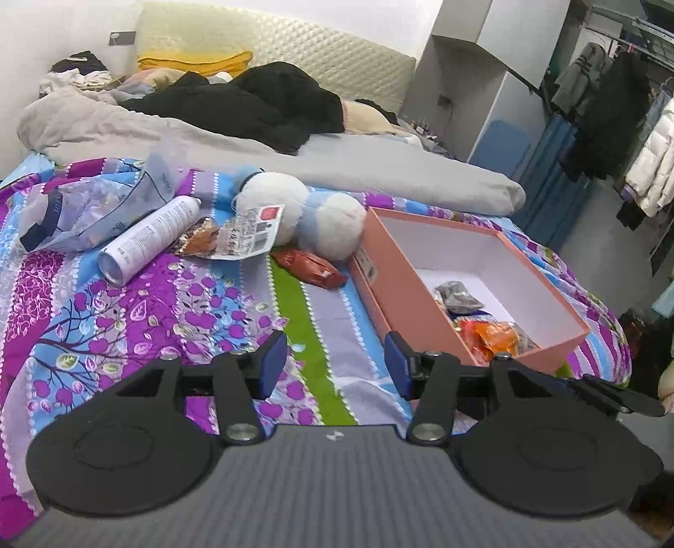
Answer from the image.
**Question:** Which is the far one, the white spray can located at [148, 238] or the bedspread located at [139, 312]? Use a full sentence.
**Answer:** Between the white spray can located at [148, 238] and the bedspread located at [139, 312], the one lying at greater depth is the white spray can.

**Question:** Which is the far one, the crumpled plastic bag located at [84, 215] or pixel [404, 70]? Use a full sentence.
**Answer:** Between the crumpled plastic bag located at [84, 215] and pixel [404, 70], the one lying at greater depth is pixel [404, 70].

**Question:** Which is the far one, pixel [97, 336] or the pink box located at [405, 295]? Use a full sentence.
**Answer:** Between pixel [97, 336] and the pink box located at [405, 295], the one lying at greater depth is the pink box located at [405, 295].

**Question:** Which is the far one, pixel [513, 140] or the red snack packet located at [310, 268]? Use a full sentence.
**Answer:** Between pixel [513, 140] and the red snack packet located at [310, 268], the one lying at greater depth is pixel [513, 140].

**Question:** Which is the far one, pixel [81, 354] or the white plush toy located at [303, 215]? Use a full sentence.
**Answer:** Between pixel [81, 354] and the white plush toy located at [303, 215], the one lying at greater depth is the white plush toy located at [303, 215].

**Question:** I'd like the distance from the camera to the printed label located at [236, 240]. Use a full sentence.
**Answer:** The range from the camera to the printed label located at [236, 240] is 439 mm.

